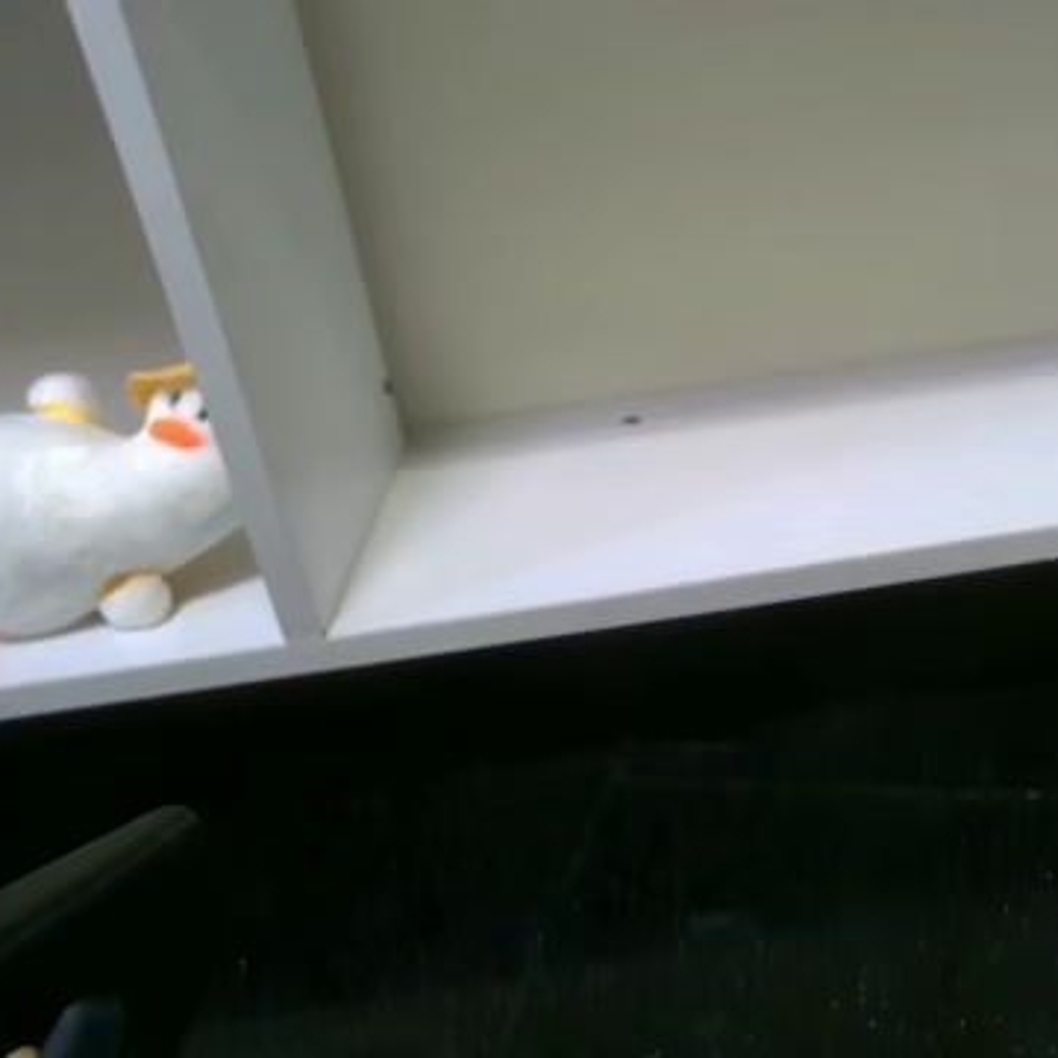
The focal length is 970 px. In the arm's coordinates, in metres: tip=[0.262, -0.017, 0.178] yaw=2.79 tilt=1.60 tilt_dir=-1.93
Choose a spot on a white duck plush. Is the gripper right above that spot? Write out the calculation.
White duck plush: pixel (63, 509)
Going straight down, the gripper lands: below the image
Offset right in the image ≈ -0.200 m
Offset up in the image ≈ 0.192 m
Image right, in the arm's axes = (cos(yaw), sin(yaw)) = (cos(2.79), sin(2.79)) = (-0.939, 0.344)
Image up, in the arm's axes = (-sin(yaw), cos(yaw)) = (-0.344, -0.939)
Move = offset right × image right + offset up × image up = -0.200 × (-0.939, 0.344) + 0.192 × (-0.344, -0.939) = (0.122, -0.249) m
Goal = tip + move = (0.262, -0.017) + (0.122, -0.249) = (0.384, -0.266) m
Distance to move = √(0.122² + (-0.249)²) = 0.277 m
Lined up (within 0.02 m)? 0.277 ≥ 0.02, so no
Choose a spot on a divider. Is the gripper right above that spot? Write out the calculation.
Divider: pixel (198, 60)
Going straight down, the gripper lands: below the image
Offset right in the image ≈ -0.124 m
Offset up in the image ≈ 0.218 m
Image right, in the arm's axes = (cos(yaw), sin(yaw)) = (cos(2.79), sin(2.79)) = (-0.939, 0.344)
Image up, in the arm's axes = (-sin(yaw), cos(yaw)) = (-0.344, -0.939)
Move = offset right × image right + offset up × image up = -0.124 × (-0.939, 0.344) + 0.218 × (-0.344, -0.939) = (0.041, -0.247) m
Goal = tip + move = (0.262, -0.017) + (0.041, -0.247) = (0.303, -0.264) m
Distance to move = √(0.041² + (-0.247)²) = 0.250 m
Lined up (within 0.02 m)? 0.250 ≥ 0.02, so no
